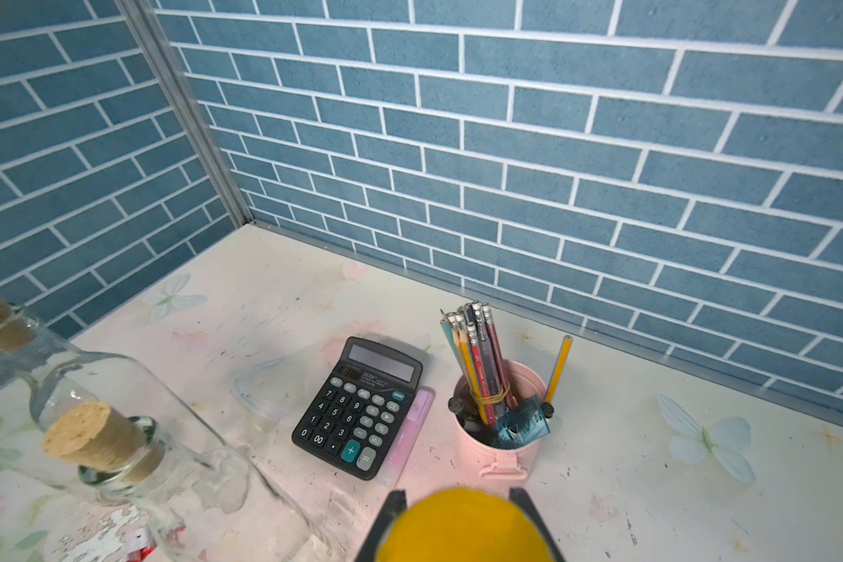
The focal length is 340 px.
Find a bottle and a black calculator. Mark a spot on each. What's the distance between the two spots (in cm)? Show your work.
Bottle: pixel (52, 386), depth ≈ 24.0 cm
Black calculator: pixel (346, 431), depth ≈ 41.6 cm
Difference in the image plane ≈ 17.9 cm
Depth difference = 41.6 - 24.0 = 17.6 cm
Distance = sqrt(difference in the image plane^2 + depth difference^2) = sqrt(17.9^2 + 17.6^2) = 25.1 cm
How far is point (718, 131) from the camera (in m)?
0.323
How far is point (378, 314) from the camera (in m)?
0.570
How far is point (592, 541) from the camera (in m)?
0.351
